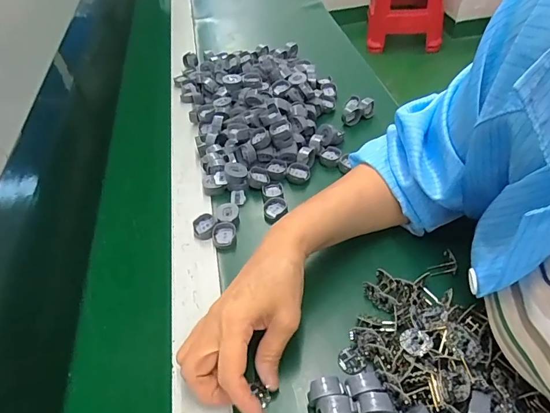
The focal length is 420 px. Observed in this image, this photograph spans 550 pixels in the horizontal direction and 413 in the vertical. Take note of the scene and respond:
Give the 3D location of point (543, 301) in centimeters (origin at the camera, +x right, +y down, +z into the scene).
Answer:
(17.1, 6.0, 26.7)

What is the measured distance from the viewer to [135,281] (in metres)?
0.483

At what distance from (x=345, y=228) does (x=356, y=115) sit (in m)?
0.256

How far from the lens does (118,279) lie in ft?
1.526

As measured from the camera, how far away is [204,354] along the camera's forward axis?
1.069ft

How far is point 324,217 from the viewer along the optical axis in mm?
379

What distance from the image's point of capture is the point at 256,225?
48.1cm

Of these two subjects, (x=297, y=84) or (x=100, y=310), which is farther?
(x=297, y=84)

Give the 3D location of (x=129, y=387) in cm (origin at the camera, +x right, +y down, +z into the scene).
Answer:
(-13.8, 17.2, 39.7)

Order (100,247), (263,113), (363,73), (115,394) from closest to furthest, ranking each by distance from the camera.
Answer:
(115,394), (100,247), (263,113), (363,73)

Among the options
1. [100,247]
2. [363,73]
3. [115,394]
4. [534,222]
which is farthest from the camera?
[363,73]

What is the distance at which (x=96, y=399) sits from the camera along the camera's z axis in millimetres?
378

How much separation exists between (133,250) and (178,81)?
0.331 m

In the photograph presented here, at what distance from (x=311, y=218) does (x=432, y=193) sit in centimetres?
10.8

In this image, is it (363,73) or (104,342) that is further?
(363,73)

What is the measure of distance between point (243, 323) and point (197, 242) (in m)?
0.171

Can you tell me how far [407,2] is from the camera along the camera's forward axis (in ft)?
7.293

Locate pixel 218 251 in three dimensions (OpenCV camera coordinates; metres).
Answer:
(-0.062, 0.050, 0.458)

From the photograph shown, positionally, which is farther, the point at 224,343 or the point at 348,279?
the point at 348,279

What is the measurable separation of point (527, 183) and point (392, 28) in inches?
84.12

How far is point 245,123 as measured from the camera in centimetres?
55.4

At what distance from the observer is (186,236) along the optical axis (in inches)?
18.59

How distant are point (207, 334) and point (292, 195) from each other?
23.6cm
